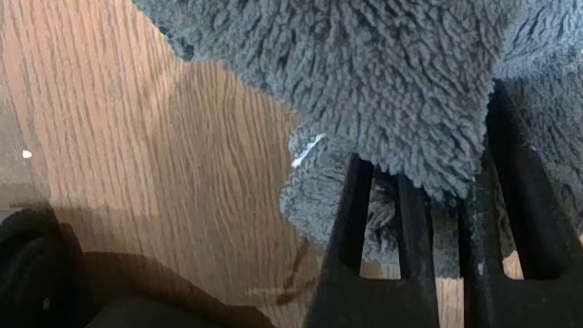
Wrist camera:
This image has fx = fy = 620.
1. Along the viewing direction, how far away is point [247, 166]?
0.519 m
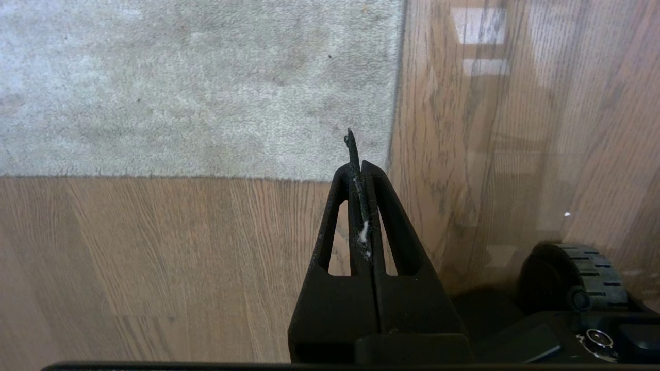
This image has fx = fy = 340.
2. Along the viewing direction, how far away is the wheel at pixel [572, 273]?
0.438 m
